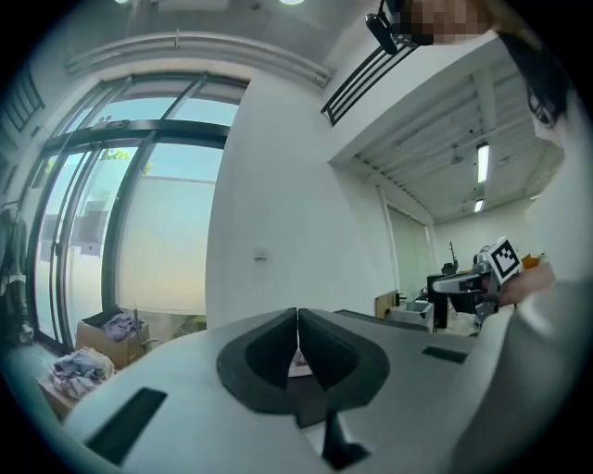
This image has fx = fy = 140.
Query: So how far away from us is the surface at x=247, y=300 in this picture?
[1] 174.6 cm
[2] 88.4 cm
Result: 2
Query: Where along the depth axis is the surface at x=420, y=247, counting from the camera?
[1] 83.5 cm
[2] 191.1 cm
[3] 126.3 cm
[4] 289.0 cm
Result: 4
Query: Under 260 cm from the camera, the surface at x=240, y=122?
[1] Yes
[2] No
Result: 1
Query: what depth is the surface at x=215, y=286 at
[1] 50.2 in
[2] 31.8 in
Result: 2
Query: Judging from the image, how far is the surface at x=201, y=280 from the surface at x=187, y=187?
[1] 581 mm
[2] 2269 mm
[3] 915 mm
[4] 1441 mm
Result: 3
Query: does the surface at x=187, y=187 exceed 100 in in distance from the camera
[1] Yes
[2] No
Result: 2
